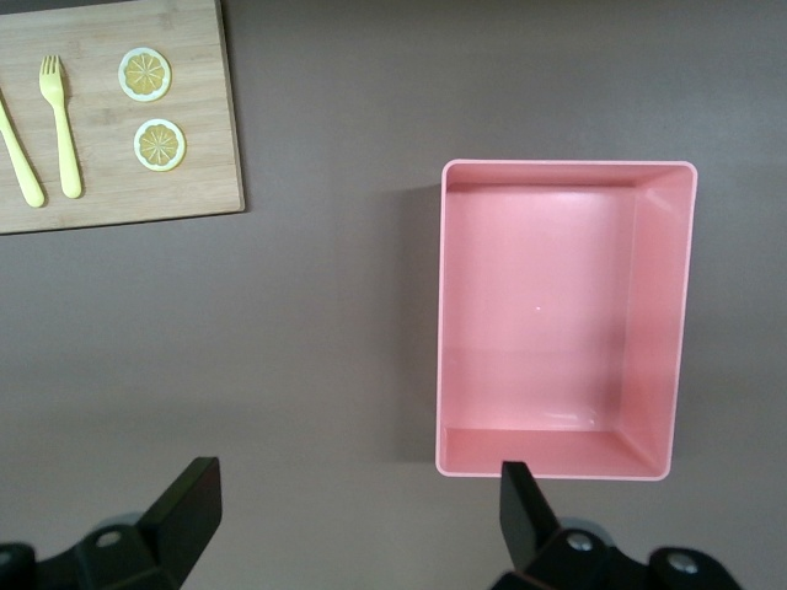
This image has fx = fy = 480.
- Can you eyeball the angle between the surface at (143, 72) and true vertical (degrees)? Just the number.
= 89
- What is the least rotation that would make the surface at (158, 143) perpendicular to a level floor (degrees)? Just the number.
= 89
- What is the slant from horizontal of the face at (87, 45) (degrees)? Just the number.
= 1
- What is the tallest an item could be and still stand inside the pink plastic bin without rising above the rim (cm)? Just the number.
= 9.6
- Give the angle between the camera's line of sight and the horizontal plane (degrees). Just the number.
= 82
